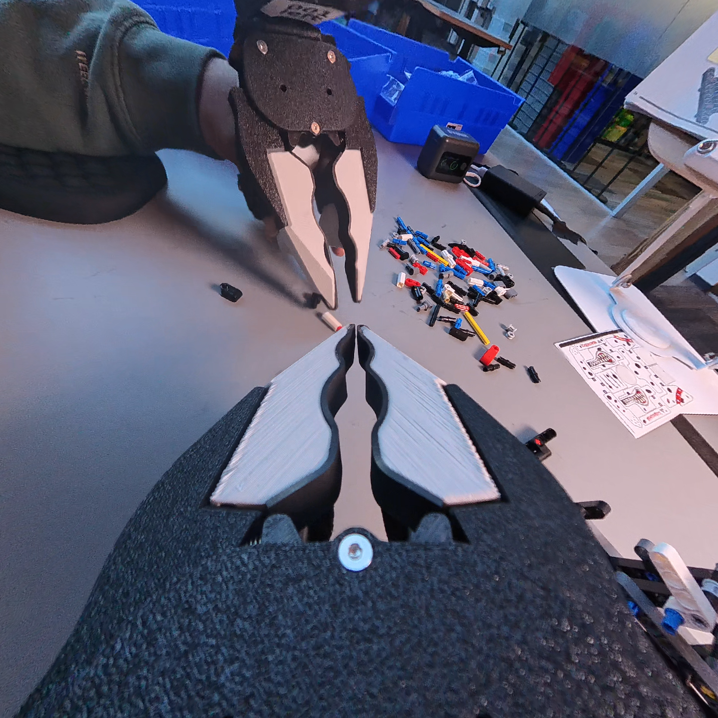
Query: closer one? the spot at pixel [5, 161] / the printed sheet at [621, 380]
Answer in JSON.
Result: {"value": "spot at pixel [5, 161]"}
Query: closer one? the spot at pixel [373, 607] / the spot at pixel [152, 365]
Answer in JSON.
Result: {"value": "spot at pixel [373, 607]"}
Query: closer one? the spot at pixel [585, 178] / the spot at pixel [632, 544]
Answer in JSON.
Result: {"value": "spot at pixel [632, 544]"}
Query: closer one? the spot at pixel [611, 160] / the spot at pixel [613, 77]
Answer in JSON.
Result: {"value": "spot at pixel [613, 77]"}
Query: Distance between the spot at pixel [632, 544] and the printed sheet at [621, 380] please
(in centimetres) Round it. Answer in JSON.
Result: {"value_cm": 17}
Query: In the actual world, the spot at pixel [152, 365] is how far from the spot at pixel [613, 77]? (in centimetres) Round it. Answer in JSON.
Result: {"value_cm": 544}
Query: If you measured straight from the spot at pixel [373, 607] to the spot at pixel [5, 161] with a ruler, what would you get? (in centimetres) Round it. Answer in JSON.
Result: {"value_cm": 35}
